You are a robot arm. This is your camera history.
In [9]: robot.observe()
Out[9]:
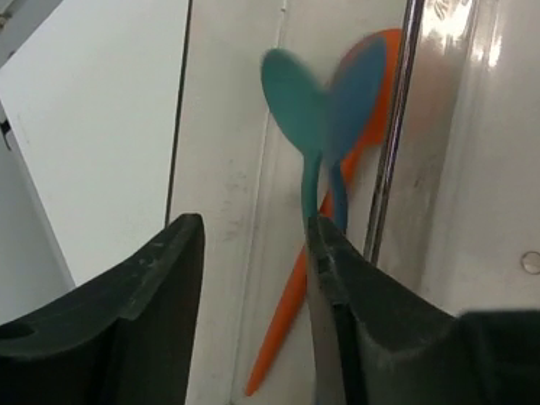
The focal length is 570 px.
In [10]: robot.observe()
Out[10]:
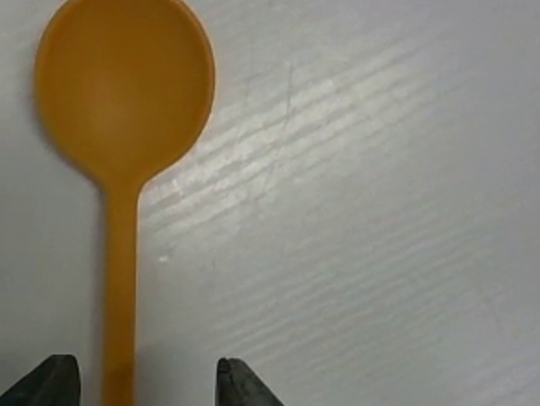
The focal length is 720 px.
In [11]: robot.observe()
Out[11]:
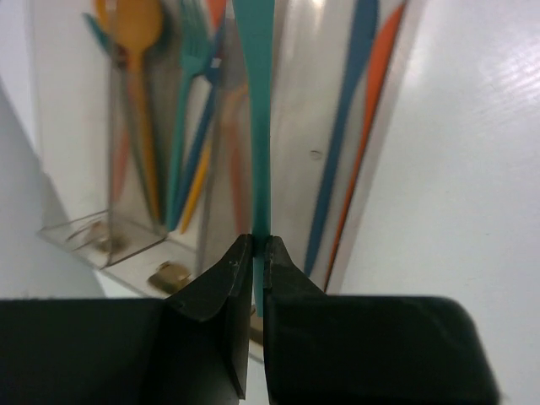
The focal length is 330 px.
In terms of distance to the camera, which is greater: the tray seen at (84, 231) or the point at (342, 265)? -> tray seen at (84, 231)
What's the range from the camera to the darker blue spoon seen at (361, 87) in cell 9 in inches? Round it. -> 8
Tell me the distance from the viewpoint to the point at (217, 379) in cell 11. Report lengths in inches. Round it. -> 3
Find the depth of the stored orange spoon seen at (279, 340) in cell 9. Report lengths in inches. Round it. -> 10
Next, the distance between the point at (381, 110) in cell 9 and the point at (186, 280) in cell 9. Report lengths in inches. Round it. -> 4
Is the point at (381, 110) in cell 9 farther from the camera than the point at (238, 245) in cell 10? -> Yes
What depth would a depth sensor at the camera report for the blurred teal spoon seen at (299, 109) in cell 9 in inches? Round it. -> 9
